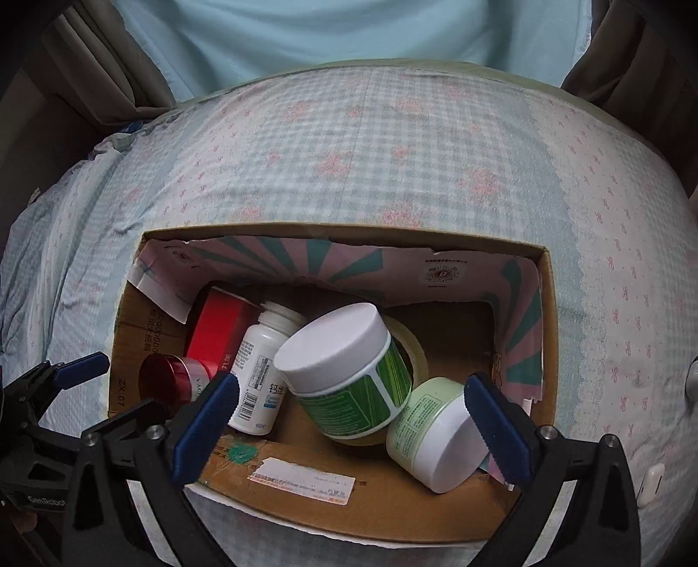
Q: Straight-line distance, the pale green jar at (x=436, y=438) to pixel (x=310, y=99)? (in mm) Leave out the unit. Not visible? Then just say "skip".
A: 461
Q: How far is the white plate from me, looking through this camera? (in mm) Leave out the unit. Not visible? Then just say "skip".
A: skip
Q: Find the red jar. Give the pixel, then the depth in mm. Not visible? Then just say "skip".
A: (x=168, y=384), 161 mm
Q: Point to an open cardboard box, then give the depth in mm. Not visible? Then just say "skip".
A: (x=548, y=305), 113 mm
